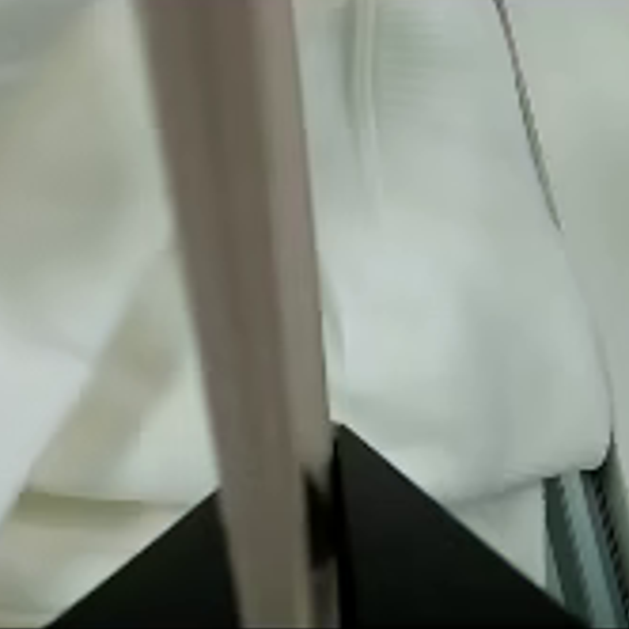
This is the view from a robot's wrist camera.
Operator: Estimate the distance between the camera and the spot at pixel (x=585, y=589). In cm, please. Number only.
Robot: 31.2
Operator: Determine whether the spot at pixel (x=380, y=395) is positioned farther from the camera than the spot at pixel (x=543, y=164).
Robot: No
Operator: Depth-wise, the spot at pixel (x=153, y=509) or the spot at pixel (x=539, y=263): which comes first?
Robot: spot at pixel (x=153, y=509)
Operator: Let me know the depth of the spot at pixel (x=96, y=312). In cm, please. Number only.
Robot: 26.6
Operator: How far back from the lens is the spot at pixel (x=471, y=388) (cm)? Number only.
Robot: 29.6
